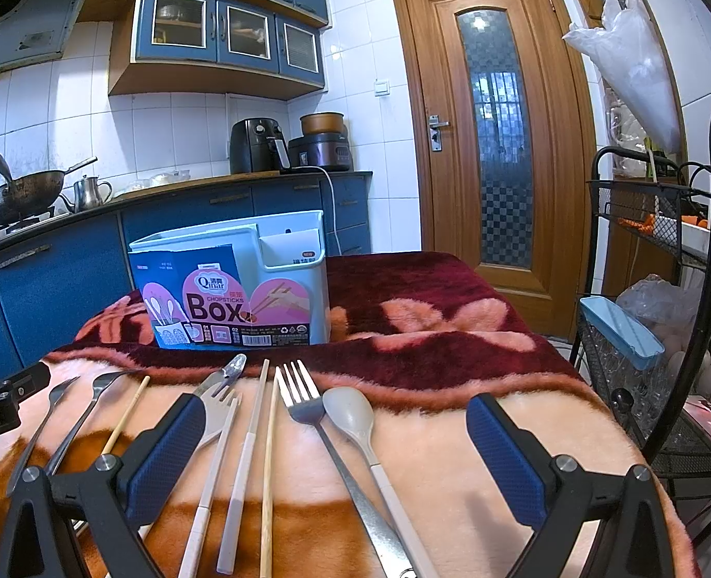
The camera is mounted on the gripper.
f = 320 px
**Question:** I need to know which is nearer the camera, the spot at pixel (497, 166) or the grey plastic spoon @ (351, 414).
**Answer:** grey plastic spoon @ (351, 414)

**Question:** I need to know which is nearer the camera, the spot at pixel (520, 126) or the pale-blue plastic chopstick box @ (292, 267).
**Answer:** pale-blue plastic chopstick box @ (292, 267)

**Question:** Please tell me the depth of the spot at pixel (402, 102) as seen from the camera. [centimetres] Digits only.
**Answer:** 136.1

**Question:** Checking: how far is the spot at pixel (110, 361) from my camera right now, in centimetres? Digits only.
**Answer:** 25.0

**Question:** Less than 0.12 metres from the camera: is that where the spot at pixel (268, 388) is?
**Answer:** No

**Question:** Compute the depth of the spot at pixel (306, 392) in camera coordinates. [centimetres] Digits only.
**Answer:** 20.4

